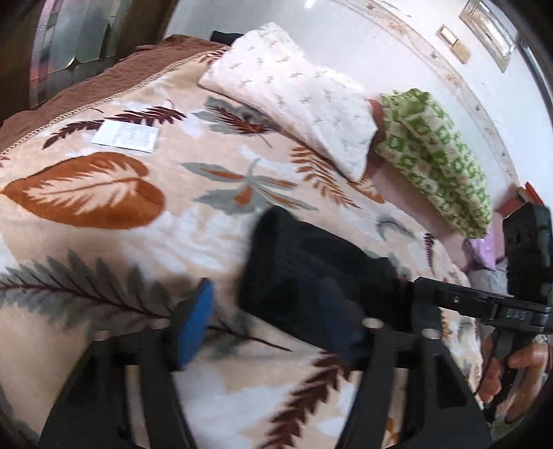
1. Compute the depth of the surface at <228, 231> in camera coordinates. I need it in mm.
191 mm
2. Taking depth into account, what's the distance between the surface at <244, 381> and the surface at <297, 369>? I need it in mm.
44 mm
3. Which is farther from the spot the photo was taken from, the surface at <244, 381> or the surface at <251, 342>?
the surface at <251, 342>
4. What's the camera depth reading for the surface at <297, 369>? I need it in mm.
135 mm
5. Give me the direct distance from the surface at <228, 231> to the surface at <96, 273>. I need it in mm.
120 mm
